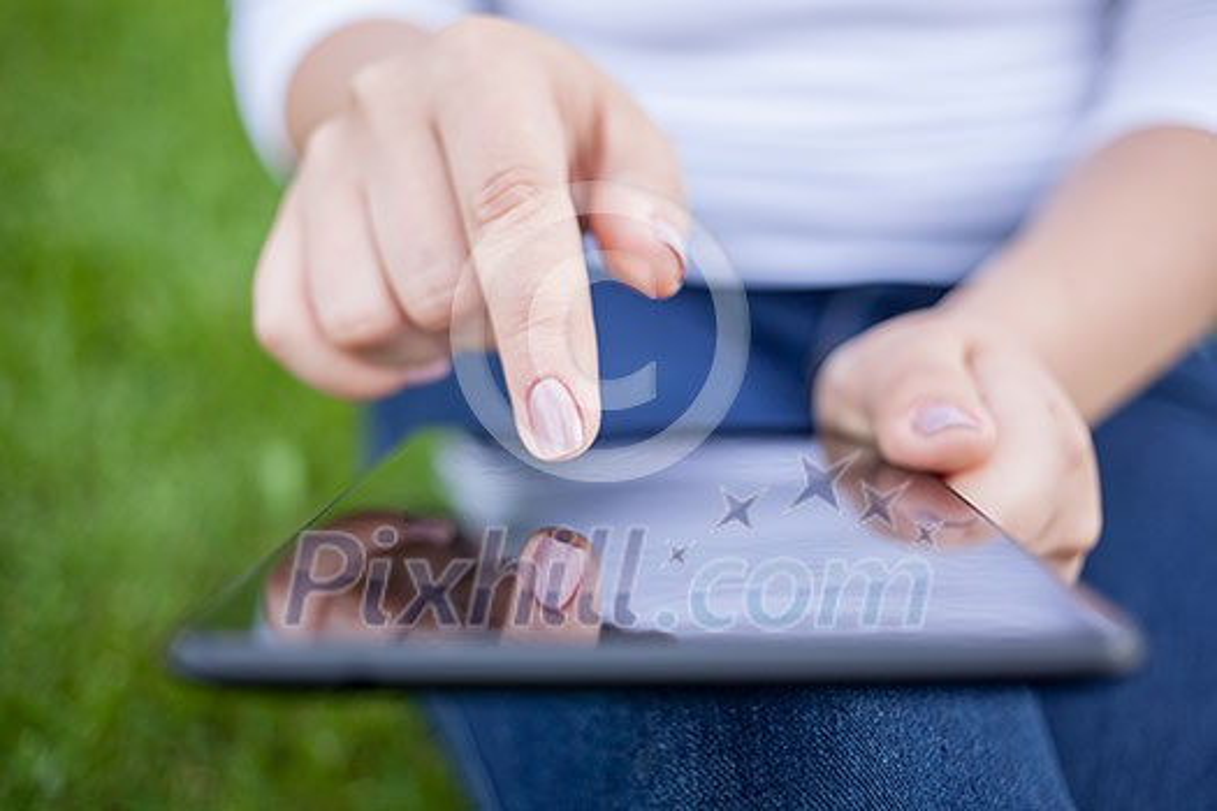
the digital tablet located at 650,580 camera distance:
42.6cm
